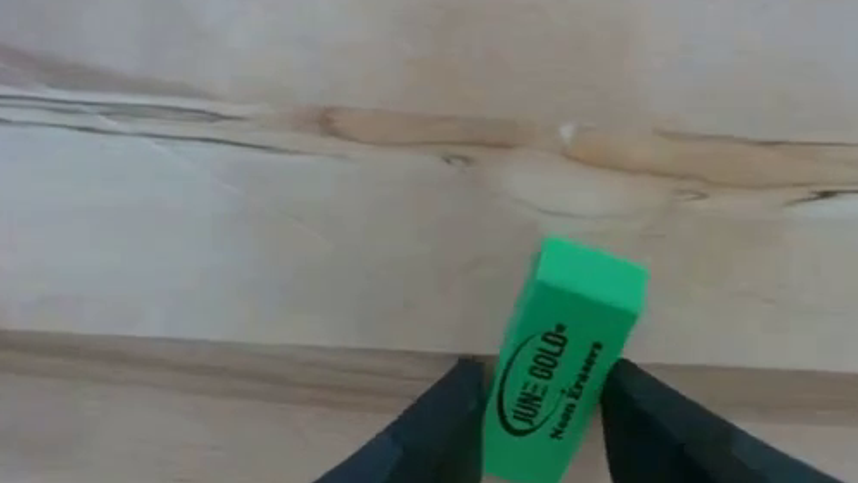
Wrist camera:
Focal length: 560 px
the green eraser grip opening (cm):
1.9
